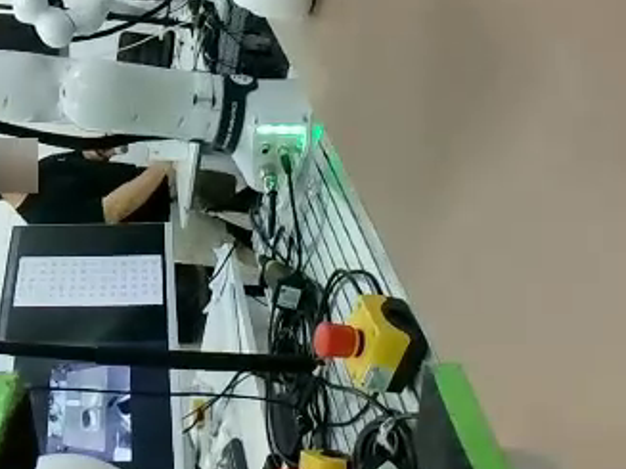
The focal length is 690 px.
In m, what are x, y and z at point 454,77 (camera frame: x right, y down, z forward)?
(0.086, -0.093, 0.402)

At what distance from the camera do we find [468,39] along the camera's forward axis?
0.391 meters

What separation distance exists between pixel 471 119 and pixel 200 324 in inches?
56.06

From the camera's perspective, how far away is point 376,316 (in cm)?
70.9

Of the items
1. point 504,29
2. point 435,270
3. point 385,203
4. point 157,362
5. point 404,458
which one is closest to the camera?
point 504,29

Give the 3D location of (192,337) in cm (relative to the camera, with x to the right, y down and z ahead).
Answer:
(-29.6, 25.8, 169.1)

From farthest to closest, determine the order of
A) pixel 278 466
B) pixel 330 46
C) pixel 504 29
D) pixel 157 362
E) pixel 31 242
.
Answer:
pixel 31 242, pixel 278 466, pixel 157 362, pixel 330 46, pixel 504 29

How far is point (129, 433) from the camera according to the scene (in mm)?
1210

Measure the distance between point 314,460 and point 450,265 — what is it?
50.4 centimetres

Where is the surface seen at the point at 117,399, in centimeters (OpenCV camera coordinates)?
(-36.5, 31.6, 125.5)

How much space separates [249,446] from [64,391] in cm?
37.1

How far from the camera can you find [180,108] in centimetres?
104.8

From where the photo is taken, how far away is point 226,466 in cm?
124.3

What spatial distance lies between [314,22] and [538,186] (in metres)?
0.403

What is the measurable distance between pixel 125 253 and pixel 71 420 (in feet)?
1.418

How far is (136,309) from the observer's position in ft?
4.617

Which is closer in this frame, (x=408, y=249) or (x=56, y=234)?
(x=408, y=249)

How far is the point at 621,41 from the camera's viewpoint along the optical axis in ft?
0.877

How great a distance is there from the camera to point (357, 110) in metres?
0.546

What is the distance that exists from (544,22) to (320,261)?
2.400 ft

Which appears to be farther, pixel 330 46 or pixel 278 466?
pixel 278 466

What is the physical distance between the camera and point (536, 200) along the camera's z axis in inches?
12.67

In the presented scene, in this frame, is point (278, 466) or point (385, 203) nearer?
point (385, 203)
